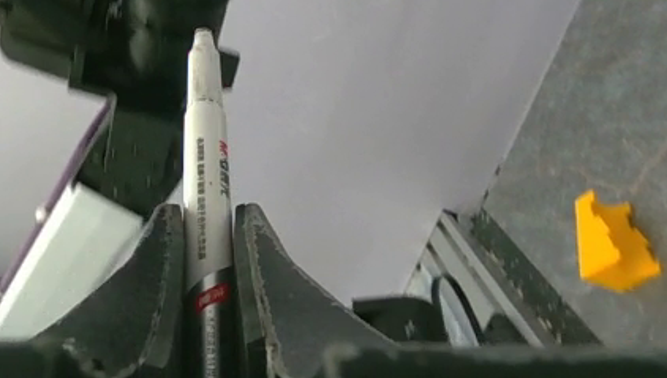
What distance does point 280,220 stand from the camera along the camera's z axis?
817 mm

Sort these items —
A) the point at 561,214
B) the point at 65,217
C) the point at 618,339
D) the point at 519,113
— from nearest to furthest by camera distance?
the point at 65,217 < the point at 618,339 < the point at 561,214 < the point at 519,113

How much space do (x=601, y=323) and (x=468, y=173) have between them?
0.322m

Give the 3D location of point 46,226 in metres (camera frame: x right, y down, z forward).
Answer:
(-0.187, 0.026, 0.426)

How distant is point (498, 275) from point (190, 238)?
59.8 cm

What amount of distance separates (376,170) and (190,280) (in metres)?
0.713

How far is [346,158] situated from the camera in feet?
2.629

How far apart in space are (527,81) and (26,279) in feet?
1.807

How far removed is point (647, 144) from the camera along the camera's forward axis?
1.761 feet

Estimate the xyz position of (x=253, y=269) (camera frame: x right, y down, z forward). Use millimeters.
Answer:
(-12, 12, 103)

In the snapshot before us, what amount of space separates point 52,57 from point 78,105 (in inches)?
15.73

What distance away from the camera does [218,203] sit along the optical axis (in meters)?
0.128

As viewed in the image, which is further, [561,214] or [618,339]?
[561,214]

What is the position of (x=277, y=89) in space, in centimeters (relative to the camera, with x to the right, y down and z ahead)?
(-6.4, -11.2, 76.2)

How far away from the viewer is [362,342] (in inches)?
3.15

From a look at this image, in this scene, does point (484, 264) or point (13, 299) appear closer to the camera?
point (13, 299)

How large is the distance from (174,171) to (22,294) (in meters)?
0.165

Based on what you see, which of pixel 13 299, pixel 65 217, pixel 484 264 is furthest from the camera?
pixel 484 264

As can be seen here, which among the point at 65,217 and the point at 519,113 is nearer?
the point at 65,217

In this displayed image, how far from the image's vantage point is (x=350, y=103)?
0.779m

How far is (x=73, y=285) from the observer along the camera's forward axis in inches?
17.76

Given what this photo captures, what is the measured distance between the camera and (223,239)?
118mm

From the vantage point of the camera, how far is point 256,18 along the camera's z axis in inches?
28.84
